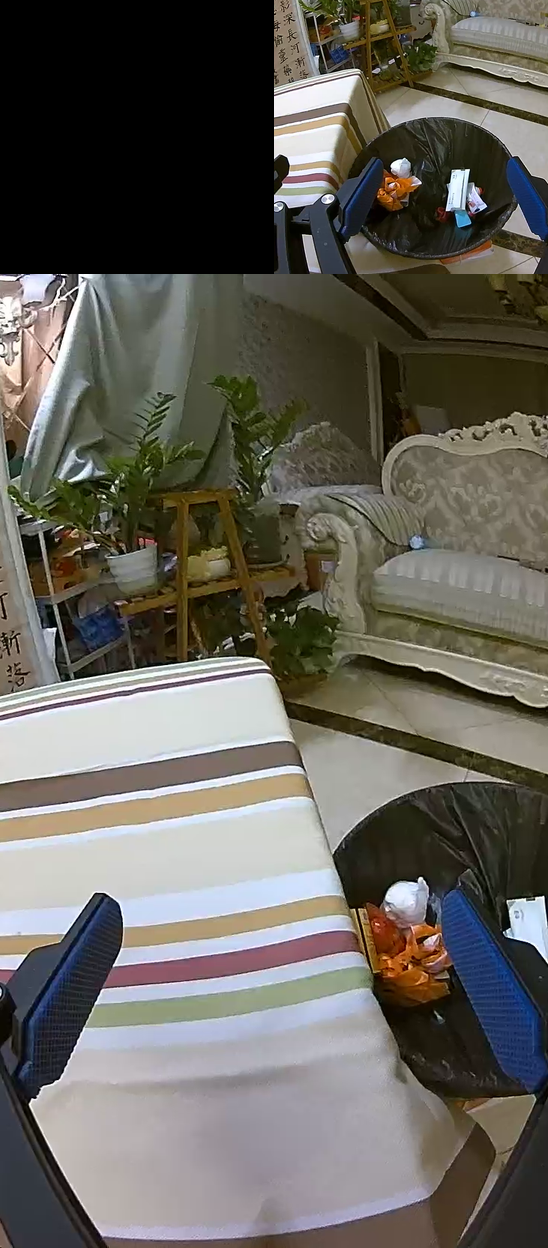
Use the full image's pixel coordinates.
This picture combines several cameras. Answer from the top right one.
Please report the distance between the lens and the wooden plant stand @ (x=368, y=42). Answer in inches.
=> 47.0 in
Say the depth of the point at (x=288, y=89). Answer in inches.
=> 17.8 in
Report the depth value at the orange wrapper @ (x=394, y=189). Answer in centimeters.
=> 30.5 cm
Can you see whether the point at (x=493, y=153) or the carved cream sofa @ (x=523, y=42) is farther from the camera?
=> the carved cream sofa @ (x=523, y=42)
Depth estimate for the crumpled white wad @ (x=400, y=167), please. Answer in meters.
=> 0.364 m
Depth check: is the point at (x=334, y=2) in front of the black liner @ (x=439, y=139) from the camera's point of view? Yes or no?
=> no
